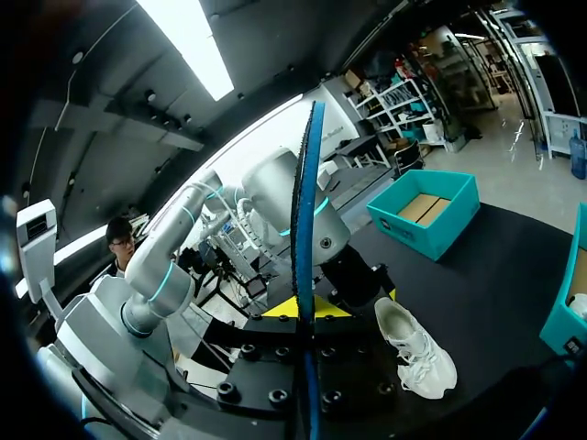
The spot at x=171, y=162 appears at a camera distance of 157.3 inches.
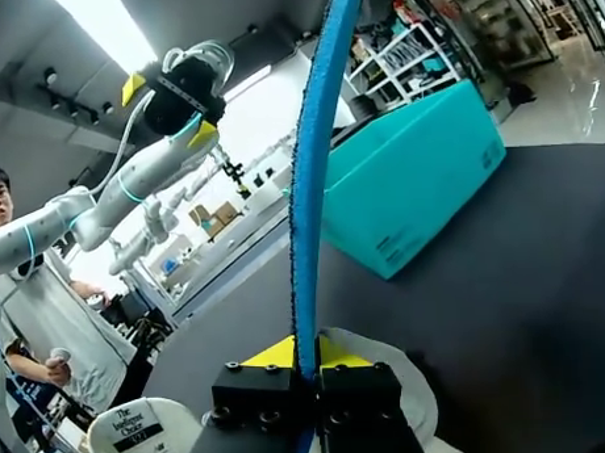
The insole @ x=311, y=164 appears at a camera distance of 2.8 inches.
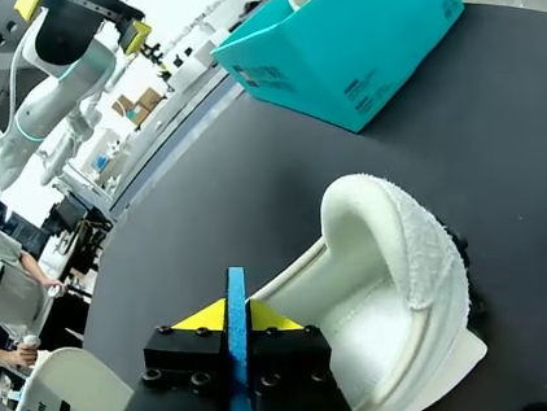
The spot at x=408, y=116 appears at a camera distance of 9.4 inches.
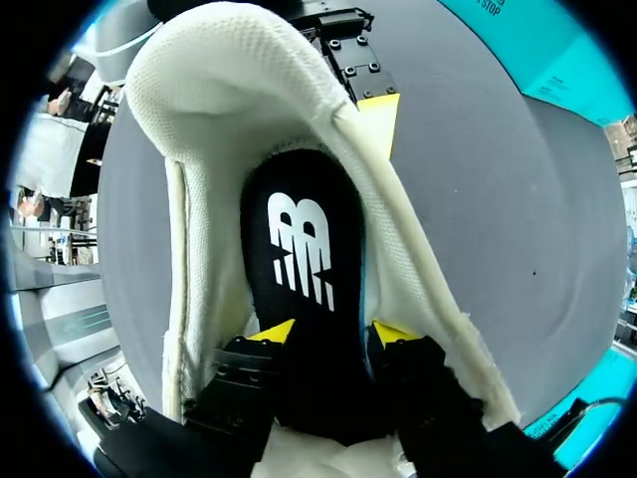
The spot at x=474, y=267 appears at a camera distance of 4.6 inches.
